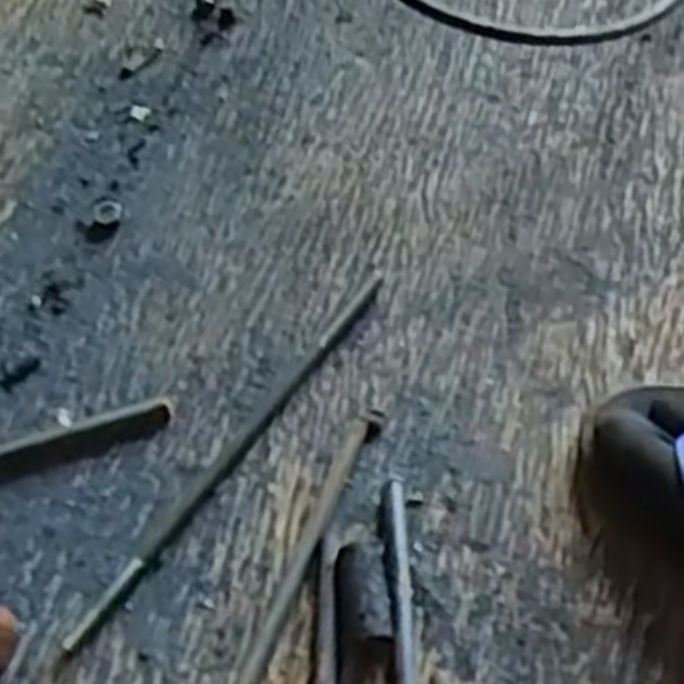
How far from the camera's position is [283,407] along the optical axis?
0.748 m

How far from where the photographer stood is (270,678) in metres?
0.670

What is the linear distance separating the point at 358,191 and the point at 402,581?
0.288 metres

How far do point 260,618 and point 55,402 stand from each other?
20.4 cm

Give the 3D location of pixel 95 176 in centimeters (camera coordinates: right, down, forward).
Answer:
(-18.2, -12.3, 86.5)

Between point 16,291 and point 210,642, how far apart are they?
292 millimetres

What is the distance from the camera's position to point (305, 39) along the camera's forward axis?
0.910 metres

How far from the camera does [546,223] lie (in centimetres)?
79.7

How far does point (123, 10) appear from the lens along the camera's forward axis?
952mm

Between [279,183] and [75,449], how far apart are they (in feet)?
0.783

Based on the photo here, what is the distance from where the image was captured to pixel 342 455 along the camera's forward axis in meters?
0.725

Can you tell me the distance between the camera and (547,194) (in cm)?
80.9

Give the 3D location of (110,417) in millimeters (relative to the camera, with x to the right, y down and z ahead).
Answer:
(-148, 47, 759)

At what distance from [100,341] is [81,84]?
23.8 centimetres

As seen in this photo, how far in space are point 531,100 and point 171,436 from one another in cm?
36.0

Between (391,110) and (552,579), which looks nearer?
(552,579)

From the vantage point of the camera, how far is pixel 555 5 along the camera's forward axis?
0.895m

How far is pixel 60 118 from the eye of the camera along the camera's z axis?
35.36 inches

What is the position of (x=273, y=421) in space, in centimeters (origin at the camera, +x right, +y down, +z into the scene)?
(-4.3, 5.0, 74.3)

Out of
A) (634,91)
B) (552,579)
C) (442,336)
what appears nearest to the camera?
(552,579)

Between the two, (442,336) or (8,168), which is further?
(8,168)

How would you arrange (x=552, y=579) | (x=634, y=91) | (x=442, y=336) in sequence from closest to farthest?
1. (x=552, y=579)
2. (x=442, y=336)
3. (x=634, y=91)
